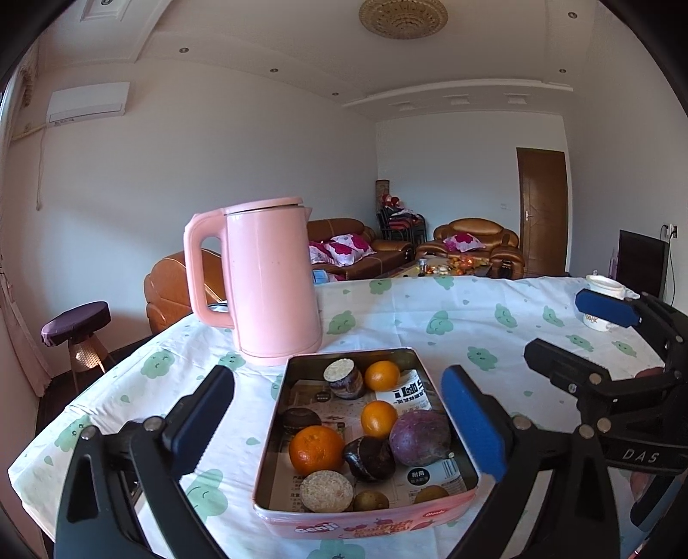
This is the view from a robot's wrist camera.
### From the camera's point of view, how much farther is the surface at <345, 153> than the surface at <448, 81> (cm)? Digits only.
121

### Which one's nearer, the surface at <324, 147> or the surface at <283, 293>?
surface at <283, 293>

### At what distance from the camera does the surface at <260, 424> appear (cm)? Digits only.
25

